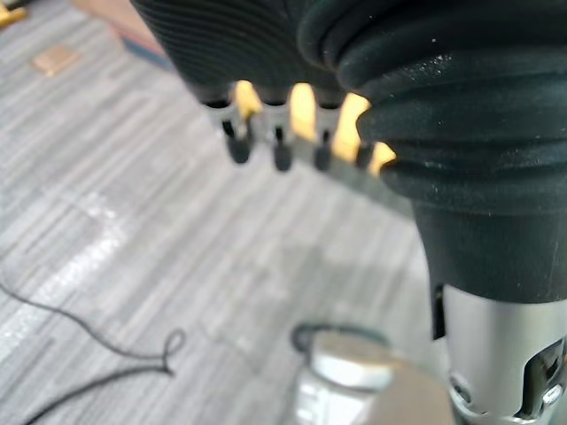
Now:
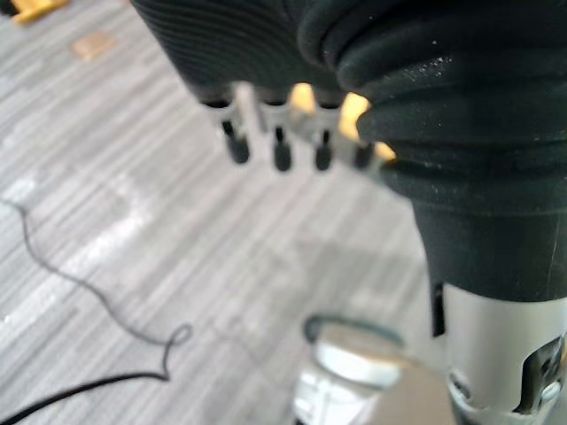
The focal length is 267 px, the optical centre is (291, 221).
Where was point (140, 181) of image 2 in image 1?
[113, 199]
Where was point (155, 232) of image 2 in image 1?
[132, 252]
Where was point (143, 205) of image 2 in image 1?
[117, 225]
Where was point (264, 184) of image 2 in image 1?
[243, 196]
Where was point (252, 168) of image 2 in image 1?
[229, 181]
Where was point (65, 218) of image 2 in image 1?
[33, 243]
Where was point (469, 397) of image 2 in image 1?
on the gripper
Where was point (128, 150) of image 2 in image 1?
[98, 168]
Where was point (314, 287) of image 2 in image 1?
[299, 296]
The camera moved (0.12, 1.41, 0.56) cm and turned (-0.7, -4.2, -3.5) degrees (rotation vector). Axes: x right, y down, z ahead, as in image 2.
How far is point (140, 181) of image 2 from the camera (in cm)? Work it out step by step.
Same point in image 1: (113, 199)
Lens distortion: small
Corrected for the turn = (113, 199) rotated by (0.7, 4.2, 3.5) degrees = (141, 187)
Disparity in y = 187 - 181 = 6 px, too small to triangulate
Depth by eye ≈ 61.1 cm
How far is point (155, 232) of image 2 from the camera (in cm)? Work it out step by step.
Same point in image 1: (132, 252)
Lens distortion: small
Corrected for the turn = (132, 252) rotated by (0.7, 4.2, 3.5) degrees = (156, 239)
Disparity in y = 239 - 232 = 7 px, too small to triangulate
Depth by eye ≈ 56.1 cm
